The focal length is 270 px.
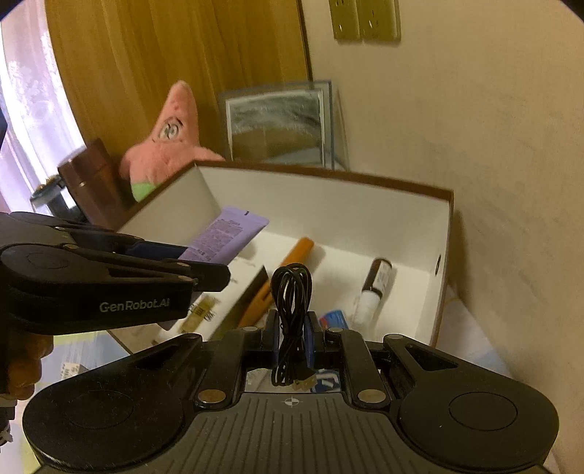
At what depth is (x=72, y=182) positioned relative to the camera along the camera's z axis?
0.379 metres

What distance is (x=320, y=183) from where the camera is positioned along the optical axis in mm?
286

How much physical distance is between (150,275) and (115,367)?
0.047m

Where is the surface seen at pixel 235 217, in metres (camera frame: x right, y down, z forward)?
(-0.042, -0.028, 0.206)

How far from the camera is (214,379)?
0.064 m

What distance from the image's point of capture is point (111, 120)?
0.414m

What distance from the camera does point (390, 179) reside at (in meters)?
0.244

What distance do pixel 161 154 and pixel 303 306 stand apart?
396 mm

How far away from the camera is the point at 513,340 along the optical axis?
189 mm

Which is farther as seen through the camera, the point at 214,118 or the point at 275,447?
the point at 214,118

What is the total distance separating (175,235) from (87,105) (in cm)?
36.5

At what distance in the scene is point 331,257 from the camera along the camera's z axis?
1.121 feet

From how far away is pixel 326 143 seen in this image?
1.445 feet

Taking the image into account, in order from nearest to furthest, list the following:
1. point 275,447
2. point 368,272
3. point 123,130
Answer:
point 275,447 < point 368,272 < point 123,130

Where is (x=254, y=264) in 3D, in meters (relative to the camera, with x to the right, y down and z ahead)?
(-0.041, 0.012, 0.304)

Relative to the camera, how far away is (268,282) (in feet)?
0.953

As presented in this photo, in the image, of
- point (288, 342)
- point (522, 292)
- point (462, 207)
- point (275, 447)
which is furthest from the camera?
point (462, 207)

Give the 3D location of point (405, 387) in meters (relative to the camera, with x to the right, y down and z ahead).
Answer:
(0.032, 0.038, 0.066)

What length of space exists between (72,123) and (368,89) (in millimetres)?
569

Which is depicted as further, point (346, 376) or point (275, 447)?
point (346, 376)

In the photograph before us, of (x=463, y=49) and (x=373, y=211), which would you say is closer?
(x=463, y=49)

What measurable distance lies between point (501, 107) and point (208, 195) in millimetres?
384

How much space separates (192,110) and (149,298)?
1.478ft
